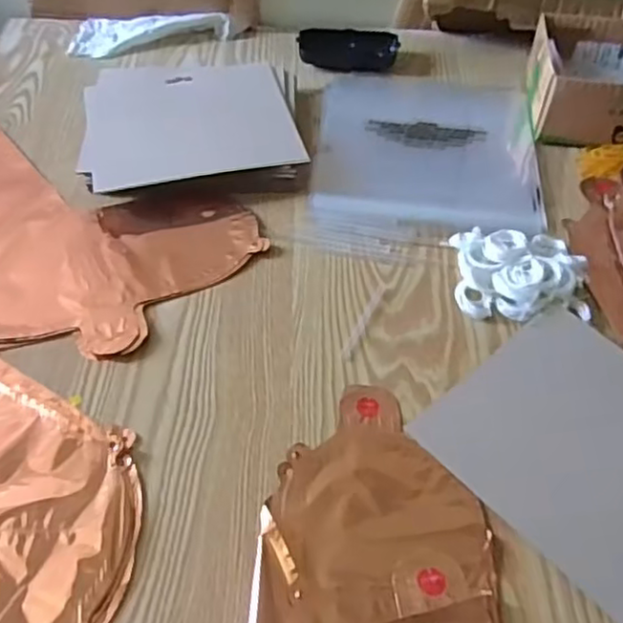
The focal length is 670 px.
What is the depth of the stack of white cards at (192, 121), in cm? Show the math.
Edge pixels: (77, 163), (299, 130)
Real span ~ 21.8 cm
Span in the image = sqrt((299 - 77)**2 + (163 - 130)**2) = 224 px
Depth = focal length * real span / span in the image = 670 * 21.8 / 224 = 65.2 cm
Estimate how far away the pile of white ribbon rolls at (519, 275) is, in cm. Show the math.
Edge pixels: (458, 273), (586, 273)
Real span ~ 10.0 cm
Span in the image = 586 - 458 = 128 px
Depth = focal length * real span / span in the image = 670 * 10.0 / 128 = 52.3 cm
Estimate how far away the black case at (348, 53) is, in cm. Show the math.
Edge pixels: (297, 47), (399, 49)
Real span ~ 11.7 cm
Span in the image = sqrt((399 - 297)**2 + (49 - 47)**2) = 102 px
Depth = focal length * real span / span in the image = 670 * 11.7 / 102 = 76.9 cm
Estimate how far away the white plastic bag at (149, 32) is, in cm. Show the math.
Edge pixels: (70, 41), (232, 31)
Real span ~ 18.8 cm
Span in the image = sqrt((232 - 70)**2 + (41 - 31)**2) = 162 px
Depth = focal length * real span / span in the image = 670 * 18.8 / 162 = 77.8 cm
